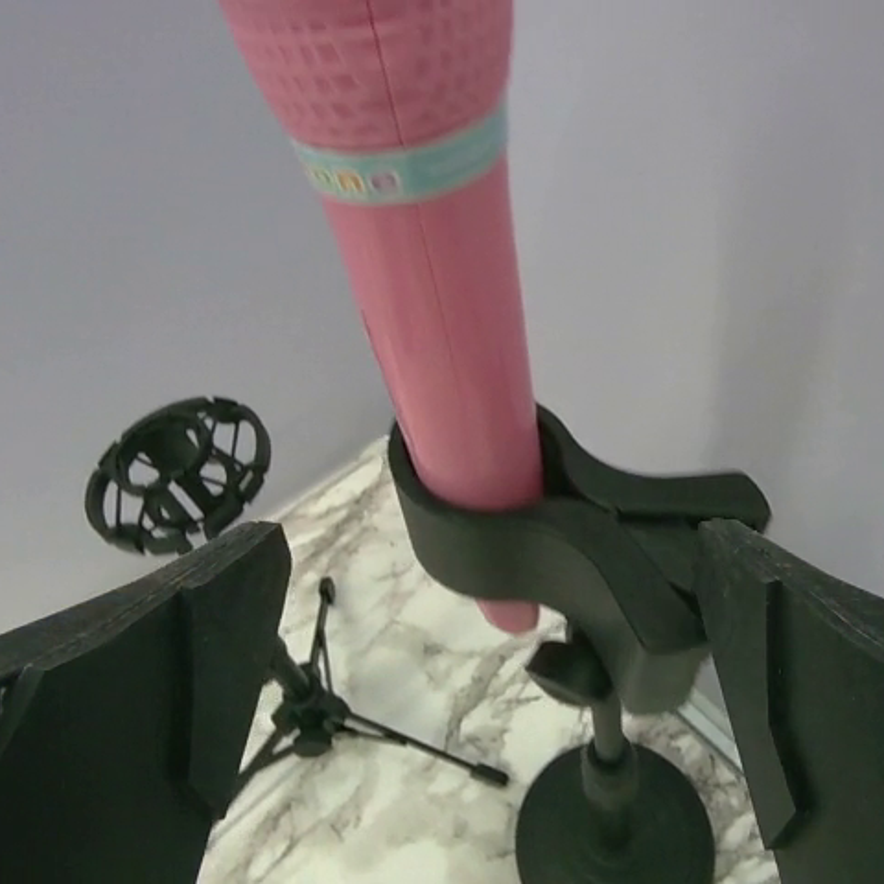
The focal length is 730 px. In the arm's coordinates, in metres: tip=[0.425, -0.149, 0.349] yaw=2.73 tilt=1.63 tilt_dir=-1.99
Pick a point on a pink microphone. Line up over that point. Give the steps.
Pink microphone: pixel (422, 240)
Spot straight below the gripper: below the picture
Gap right in the picture ≈ -0.003 m
Gap up in the picture ≈ 0.023 m
Picture right, in the arm's axes = (cos(yaw), sin(yaw)) = (cos(2.73), sin(2.73)) = (-0.916, 0.400)
Picture up, in the arm's axes = (-sin(yaw), cos(yaw)) = (-0.400, -0.916)
Move = gap right × picture right + gap up × picture up = -0.003 × (-0.916, 0.400) + 0.023 × (-0.400, -0.916) = (-0.006, -0.022) m
Target = tip + move = (0.425, -0.149) + (-0.006, -0.022) = (0.419, -0.171) m
Length of the move = √((-0.006)² + (-0.022)²) = 0.023 m
Lined up before moving (within 0.02 m)? 0.023 ≥ 0.02, so no
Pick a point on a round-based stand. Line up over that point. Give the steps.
Round-based stand: pixel (616, 818)
Spot straight below the gripper: below the picture
Gap right in the picture ≈ 0.020 m
Gap up in the picture ≈ 0.016 m
Picture right, in the arm's axes = (cos(yaw), sin(yaw)) = (cos(2.73), sin(2.73)) = (-0.916, 0.400)
Picture up, in the arm's axes = (-sin(yaw), cos(yaw)) = (-0.400, -0.916)
Move = gap right × picture right + gap up × picture up = 0.020 × (-0.916, 0.400) + 0.016 × (-0.400, -0.916) = (-0.025, -0.007) m
Target = tip + move = (0.425, -0.149) + (-0.025, -0.007) = (0.400, -0.156) m
Length of the move = √((-0.025)² + (-0.007)²) = 0.026 m
Lined up before moving (within 0.02 m)? 0.026 ≥ 0.02, so no
